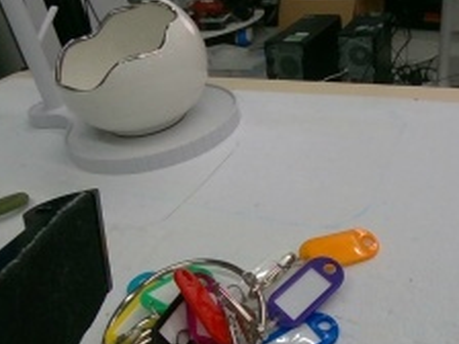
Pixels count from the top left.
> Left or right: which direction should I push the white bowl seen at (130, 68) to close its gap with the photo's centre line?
Right
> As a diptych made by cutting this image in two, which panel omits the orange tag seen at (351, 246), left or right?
Left
